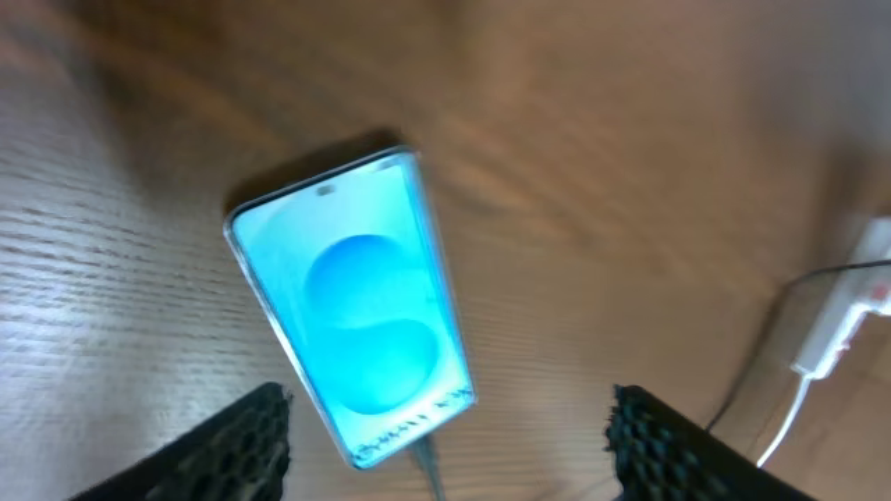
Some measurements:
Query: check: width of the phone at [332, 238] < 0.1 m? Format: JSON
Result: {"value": true}
